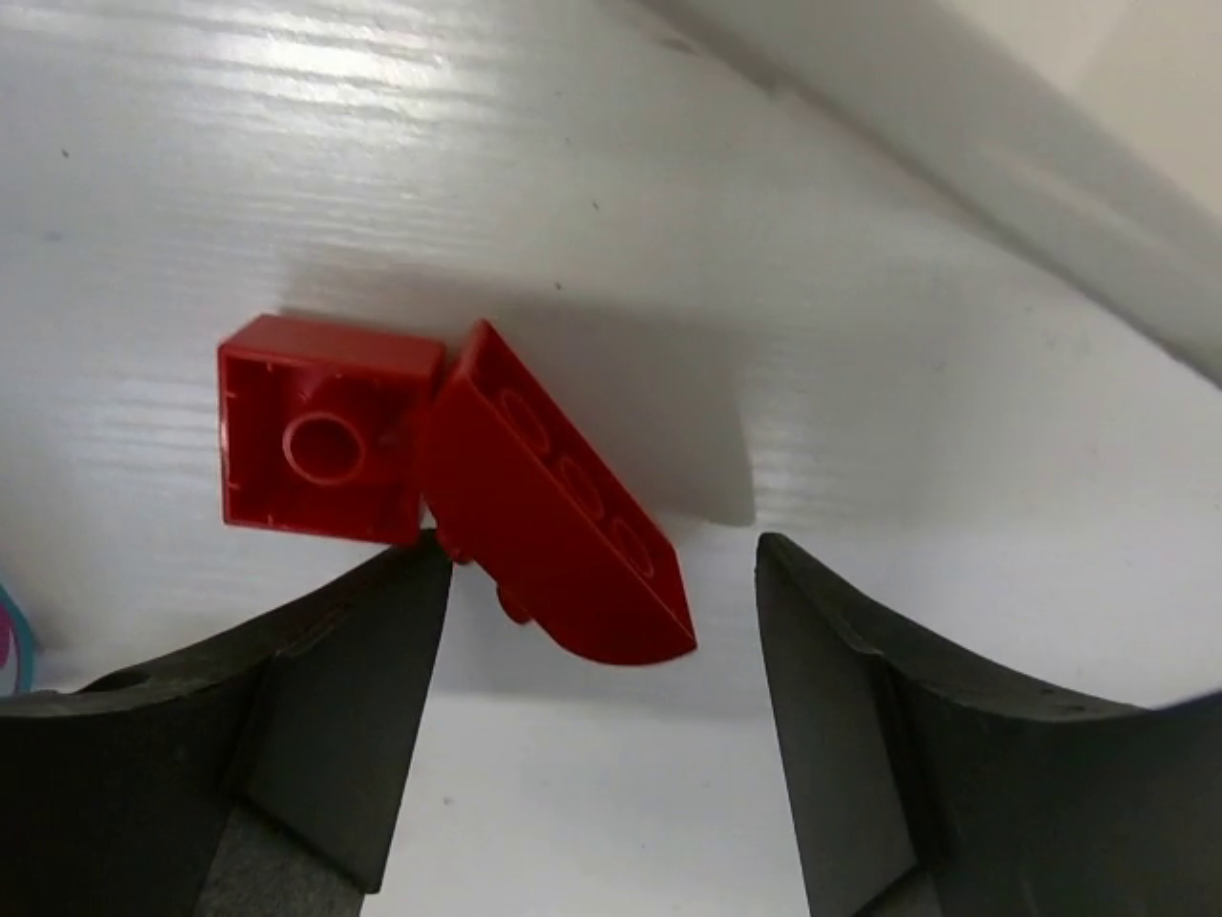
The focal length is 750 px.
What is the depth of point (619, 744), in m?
0.181
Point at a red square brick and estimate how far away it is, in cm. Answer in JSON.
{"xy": [321, 451], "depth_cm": 12.1}
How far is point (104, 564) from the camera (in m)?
0.149
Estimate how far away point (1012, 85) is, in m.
0.123
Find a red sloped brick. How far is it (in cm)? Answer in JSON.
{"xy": [554, 507], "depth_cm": 11.7}
